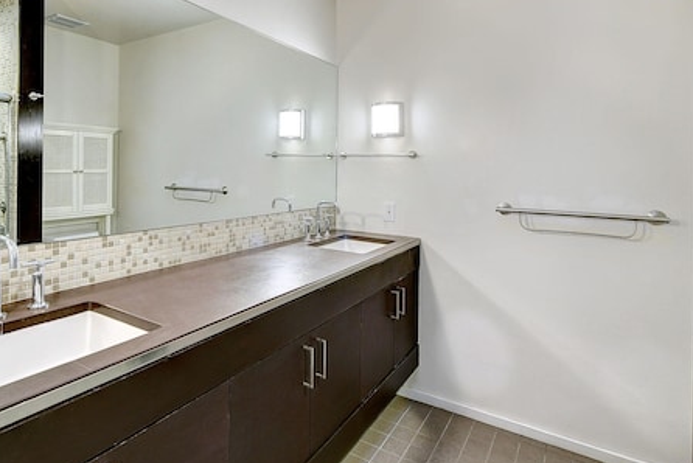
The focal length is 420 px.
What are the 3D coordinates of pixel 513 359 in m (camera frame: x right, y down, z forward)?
(0.88, 0.67, 2.39)

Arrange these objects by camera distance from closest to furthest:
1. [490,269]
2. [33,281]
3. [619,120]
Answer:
[33,281] → [619,120] → [490,269]

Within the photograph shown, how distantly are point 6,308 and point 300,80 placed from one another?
1.87 m

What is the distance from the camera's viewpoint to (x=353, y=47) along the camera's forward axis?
2682 millimetres

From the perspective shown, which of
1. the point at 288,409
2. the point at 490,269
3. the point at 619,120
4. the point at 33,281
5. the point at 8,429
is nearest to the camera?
the point at 8,429

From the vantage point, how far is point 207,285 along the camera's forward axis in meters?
1.53

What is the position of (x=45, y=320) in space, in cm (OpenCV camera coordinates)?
(-88, 26, 121)

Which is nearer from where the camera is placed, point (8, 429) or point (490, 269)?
point (8, 429)

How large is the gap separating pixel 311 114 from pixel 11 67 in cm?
164

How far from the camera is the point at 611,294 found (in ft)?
6.99

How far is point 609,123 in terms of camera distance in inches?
80.3

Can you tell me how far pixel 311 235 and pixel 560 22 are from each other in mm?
1742

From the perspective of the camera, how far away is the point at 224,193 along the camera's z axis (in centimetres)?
206

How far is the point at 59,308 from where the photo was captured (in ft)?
4.07

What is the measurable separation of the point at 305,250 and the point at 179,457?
1.23 m

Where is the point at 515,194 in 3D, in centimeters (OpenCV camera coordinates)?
(88, -20, 229)

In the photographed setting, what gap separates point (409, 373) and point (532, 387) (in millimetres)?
639

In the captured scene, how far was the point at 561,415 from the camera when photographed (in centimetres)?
231

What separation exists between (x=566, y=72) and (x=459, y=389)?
1.81 meters

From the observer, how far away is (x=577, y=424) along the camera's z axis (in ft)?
7.47

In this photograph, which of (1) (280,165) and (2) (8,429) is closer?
(2) (8,429)

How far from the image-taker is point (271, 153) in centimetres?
240

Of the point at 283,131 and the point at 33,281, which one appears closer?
the point at 33,281
